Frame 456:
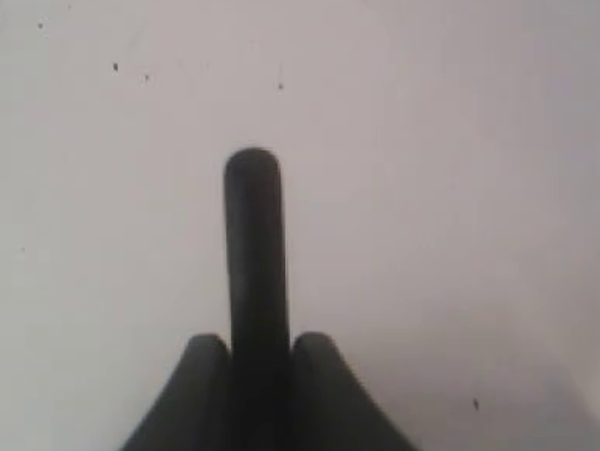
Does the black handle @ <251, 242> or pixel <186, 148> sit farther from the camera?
pixel <186, 148>
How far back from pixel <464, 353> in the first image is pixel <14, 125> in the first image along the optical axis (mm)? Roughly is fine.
122 mm
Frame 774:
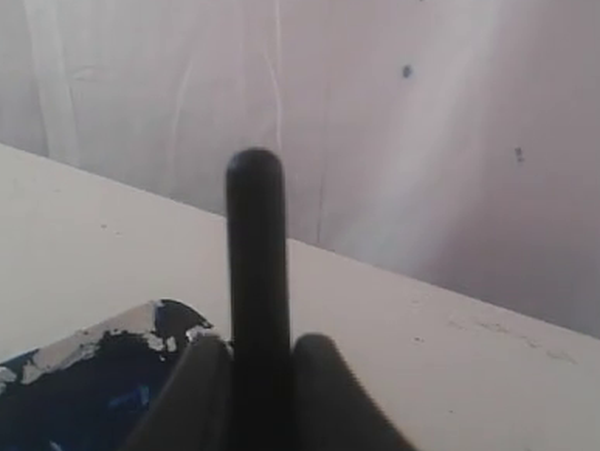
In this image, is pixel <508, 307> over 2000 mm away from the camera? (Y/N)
N
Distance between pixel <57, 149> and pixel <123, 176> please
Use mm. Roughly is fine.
112 mm
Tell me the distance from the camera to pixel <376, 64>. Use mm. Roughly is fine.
651 mm
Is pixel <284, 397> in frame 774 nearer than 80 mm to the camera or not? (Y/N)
N
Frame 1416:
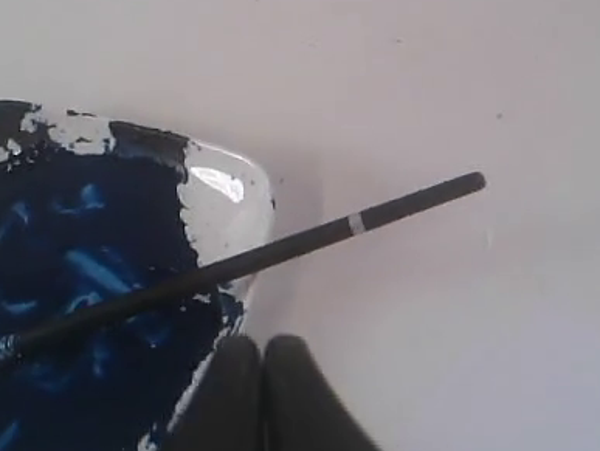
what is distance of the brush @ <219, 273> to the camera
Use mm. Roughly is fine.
360 mm
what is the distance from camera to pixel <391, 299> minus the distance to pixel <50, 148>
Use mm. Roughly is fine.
-79 mm
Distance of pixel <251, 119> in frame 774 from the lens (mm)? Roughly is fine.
744 mm
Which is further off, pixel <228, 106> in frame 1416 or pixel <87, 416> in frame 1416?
pixel <228, 106> in frame 1416
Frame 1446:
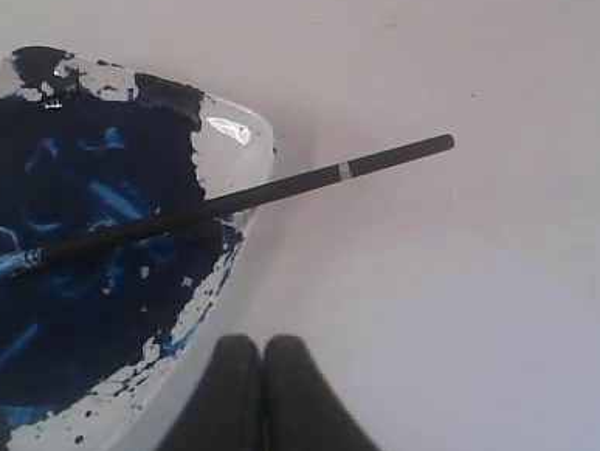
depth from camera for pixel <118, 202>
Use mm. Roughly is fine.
463 mm
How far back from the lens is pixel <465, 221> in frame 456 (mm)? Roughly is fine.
167 mm
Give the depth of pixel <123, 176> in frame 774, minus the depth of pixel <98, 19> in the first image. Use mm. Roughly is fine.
633 mm
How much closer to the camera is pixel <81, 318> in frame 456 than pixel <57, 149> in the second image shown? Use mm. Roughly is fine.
648 mm
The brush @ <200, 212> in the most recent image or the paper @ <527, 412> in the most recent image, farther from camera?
the brush
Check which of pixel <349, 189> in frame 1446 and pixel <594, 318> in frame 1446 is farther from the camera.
pixel <349, 189> in frame 1446
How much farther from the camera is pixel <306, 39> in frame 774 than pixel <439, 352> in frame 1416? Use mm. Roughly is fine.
334 mm
